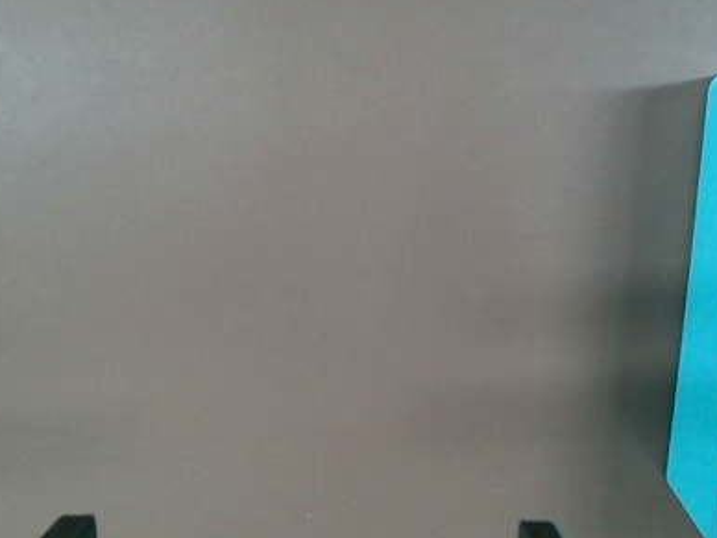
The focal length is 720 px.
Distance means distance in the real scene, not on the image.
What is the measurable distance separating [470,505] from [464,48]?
0.33 meters

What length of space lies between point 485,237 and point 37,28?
33.6 cm

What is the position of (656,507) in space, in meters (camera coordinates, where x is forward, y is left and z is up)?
(0.535, -0.225, -0.180)

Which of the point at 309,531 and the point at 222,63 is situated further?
the point at 309,531

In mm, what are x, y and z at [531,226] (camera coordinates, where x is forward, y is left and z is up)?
(502, -121, 30)

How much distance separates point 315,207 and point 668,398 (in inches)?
11.54

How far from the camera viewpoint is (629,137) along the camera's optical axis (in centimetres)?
49.2

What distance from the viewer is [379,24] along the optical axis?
0.48 meters

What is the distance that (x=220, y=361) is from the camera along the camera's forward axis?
51.7 cm

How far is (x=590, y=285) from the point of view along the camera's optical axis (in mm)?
508

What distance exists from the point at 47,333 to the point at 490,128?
0.35m

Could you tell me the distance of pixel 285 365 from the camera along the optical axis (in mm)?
517

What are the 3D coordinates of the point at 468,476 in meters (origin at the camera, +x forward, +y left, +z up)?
(0.531, -0.082, -0.154)

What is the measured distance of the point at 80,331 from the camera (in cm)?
51.3

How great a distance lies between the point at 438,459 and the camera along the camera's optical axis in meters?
0.53

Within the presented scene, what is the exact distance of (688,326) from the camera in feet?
1.66

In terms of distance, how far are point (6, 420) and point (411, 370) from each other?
0.30 metres

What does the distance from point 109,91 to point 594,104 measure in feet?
1.08

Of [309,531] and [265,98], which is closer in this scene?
[265,98]

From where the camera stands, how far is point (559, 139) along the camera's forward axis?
49.3 centimetres
